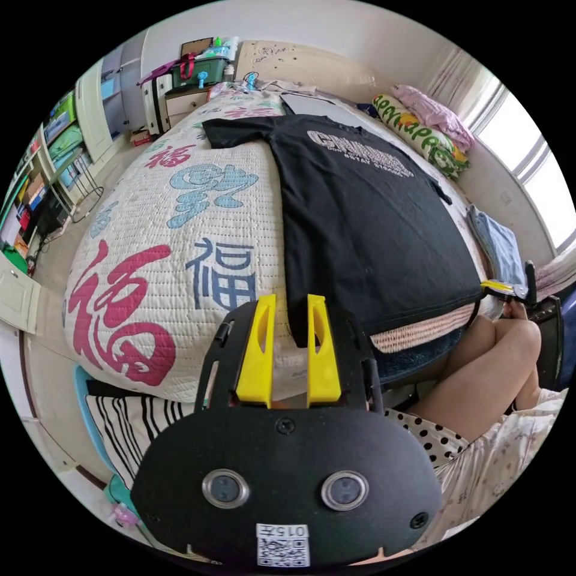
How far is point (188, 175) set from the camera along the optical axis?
0.240 meters

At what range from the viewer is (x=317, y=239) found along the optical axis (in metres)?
0.221

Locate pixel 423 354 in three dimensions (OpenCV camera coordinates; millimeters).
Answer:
(222, 103, 221)

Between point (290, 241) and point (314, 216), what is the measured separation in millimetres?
62

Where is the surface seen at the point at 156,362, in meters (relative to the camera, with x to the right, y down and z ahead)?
(-0.161, 0.081, 0.151)

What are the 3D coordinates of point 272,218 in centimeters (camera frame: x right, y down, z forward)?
(-2.9, -11.0, 23.4)

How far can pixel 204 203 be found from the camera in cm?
21.9

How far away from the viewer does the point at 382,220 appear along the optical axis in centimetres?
26.5

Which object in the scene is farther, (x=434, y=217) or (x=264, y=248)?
(x=434, y=217)

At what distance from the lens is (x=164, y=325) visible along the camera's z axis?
0.504 feet

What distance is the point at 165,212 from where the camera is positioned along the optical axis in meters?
0.197

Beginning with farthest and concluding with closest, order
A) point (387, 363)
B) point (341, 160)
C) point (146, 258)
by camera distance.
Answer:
point (341, 160) → point (387, 363) → point (146, 258)

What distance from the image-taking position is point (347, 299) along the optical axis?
7.96 inches

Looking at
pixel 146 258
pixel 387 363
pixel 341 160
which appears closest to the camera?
pixel 146 258

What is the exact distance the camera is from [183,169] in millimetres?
244

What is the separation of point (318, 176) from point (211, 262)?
253mm

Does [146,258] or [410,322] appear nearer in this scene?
[146,258]

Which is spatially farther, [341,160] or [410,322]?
[341,160]

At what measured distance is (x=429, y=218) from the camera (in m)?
0.326

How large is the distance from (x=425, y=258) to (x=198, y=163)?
0.496 m

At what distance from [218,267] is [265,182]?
0.619 ft

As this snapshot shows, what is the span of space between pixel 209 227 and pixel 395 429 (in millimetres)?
261

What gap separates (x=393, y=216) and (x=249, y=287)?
304 millimetres
